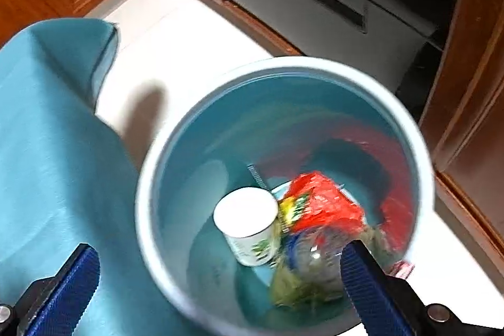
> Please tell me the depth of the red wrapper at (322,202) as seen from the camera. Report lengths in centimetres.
approx. 37.3cm
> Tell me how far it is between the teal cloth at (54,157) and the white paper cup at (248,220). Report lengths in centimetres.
approx. 21.4cm
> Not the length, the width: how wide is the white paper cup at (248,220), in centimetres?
approx. 6.8cm
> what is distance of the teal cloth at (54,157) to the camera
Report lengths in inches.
approx. 10.2in
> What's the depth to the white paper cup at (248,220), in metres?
approx. 0.358m
